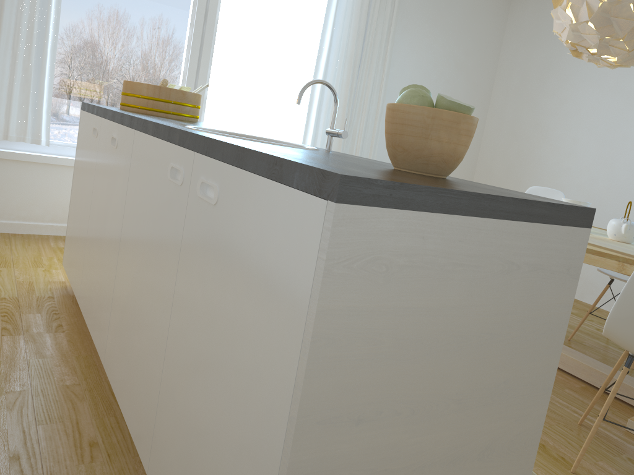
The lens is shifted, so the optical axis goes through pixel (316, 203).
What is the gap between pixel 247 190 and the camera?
39.0 inches

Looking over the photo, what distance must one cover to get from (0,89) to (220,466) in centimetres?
316

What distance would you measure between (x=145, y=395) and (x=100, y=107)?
4.41 feet

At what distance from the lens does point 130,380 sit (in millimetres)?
1554

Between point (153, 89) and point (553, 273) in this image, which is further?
point (153, 89)

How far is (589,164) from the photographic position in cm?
467

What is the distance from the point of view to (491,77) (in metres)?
5.58

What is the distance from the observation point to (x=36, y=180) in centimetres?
365

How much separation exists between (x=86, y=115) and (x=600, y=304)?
410 centimetres

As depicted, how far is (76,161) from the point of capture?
108 inches

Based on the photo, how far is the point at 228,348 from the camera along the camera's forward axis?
1.00 metres

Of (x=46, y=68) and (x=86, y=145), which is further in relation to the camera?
(x=46, y=68)

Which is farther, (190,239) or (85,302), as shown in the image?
(85,302)

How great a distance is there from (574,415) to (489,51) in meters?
4.02

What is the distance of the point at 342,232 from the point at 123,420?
1341 mm

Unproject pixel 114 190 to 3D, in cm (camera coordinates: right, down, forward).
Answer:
(-71, -5, 193)

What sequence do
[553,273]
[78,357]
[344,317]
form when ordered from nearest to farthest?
[344,317]
[553,273]
[78,357]

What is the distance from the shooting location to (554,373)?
1.10m

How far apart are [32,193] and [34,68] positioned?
2.68 feet

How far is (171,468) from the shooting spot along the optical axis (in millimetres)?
1206

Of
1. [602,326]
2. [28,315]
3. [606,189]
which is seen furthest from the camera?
[606,189]

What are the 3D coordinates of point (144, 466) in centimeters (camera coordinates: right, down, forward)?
(-43, 66, 137)

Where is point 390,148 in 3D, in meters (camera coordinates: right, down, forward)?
(0.16, -0.12, 1.21)
